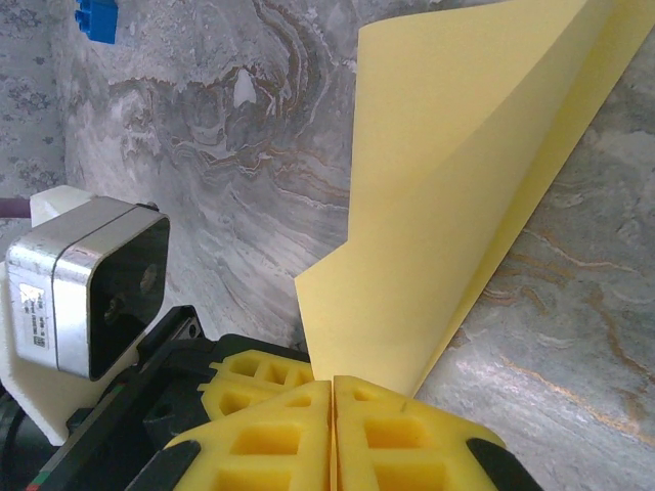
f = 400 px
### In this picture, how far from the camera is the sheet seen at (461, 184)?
11.1 cm

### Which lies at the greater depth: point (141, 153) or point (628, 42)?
Point (141, 153)

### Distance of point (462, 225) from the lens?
11.1 cm

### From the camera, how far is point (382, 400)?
7.8 cm

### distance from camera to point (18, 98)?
58.0 cm

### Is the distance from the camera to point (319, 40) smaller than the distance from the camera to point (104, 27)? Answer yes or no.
Yes

